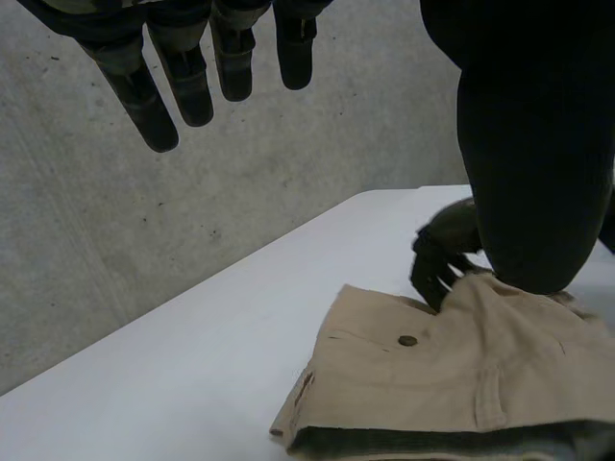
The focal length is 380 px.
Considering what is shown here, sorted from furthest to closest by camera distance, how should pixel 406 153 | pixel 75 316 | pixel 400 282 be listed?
pixel 406 153
pixel 75 316
pixel 400 282

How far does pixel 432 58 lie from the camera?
1.198m

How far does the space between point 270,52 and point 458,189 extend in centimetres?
49.3

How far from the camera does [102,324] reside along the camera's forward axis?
624 millimetres

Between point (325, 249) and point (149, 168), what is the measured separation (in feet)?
1.124

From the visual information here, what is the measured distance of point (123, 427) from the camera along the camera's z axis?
1.283 feet

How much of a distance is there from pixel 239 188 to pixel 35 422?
1.622 ft

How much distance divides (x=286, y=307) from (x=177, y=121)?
1.318 ft

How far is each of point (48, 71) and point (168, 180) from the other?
0.763 ft

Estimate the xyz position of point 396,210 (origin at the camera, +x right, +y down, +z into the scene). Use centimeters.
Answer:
(18.0, -4.7, 77.4)

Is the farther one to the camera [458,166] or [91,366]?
[458,166]

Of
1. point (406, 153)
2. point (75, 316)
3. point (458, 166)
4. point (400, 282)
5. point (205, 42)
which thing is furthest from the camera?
point (458, 166)

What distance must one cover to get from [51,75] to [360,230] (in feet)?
1.850

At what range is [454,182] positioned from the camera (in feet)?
4.389

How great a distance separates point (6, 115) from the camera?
526mm

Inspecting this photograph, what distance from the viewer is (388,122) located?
1.077 m

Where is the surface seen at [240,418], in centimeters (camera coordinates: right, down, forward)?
(-6.4, 17.4, 35.4)

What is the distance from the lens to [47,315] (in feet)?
1.878

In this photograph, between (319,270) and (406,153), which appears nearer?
(319,270)

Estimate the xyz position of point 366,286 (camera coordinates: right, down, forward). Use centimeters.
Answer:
(8.0, 7.3, 51.7)

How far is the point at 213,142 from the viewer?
2.403 feet

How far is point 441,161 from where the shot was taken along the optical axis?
127.5 cm

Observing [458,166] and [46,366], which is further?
[458,166]
